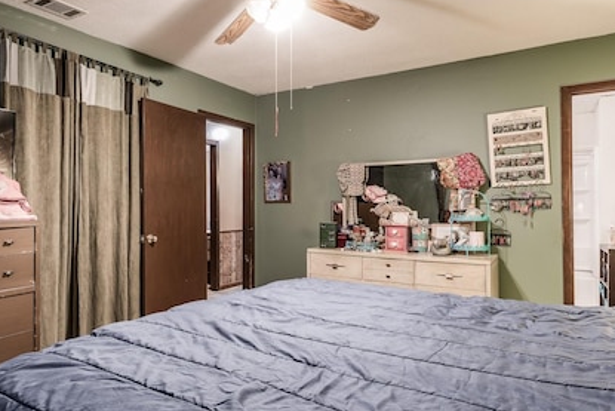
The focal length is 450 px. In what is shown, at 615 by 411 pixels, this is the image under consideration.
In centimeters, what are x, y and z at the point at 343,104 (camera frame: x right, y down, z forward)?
(35, -104, 459)

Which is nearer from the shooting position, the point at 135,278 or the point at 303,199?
the point at 135,278

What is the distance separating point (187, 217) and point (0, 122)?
1.72 m

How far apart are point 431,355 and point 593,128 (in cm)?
598

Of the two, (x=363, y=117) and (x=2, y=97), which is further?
(x=363, y=117)

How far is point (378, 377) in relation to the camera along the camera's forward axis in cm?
130

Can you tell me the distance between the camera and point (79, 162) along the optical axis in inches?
117

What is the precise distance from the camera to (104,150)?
3.14 m

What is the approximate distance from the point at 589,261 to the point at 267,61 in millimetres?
5172

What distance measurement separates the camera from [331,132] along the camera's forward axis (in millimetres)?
4668

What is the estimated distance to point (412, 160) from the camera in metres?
4.26

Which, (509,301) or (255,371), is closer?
(255,371)

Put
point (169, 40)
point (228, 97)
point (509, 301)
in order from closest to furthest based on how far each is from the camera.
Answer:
point (509, 301) < point (169, 40) < point (228, 97)

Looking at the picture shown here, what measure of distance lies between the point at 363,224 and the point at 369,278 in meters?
0.64

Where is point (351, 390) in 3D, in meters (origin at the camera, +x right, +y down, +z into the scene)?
(0.10, 0.46, 1.21)

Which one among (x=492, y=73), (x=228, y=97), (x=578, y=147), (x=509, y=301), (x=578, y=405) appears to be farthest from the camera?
(x=578, y=147)

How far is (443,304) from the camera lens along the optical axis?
2157mm

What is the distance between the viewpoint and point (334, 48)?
3.53m

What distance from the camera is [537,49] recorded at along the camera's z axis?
12.3ft

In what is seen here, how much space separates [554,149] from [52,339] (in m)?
3.87

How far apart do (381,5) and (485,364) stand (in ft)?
6.97

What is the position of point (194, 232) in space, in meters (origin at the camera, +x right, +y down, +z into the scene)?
(-1.02, 0.23, 3.97)

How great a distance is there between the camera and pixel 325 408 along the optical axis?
112 cm
